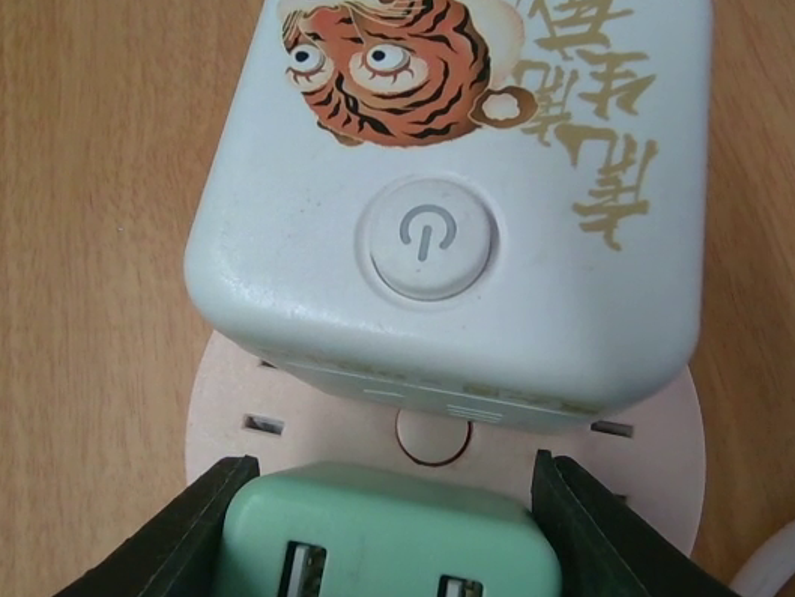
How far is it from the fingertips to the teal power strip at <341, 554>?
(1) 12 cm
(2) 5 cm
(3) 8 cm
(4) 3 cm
4
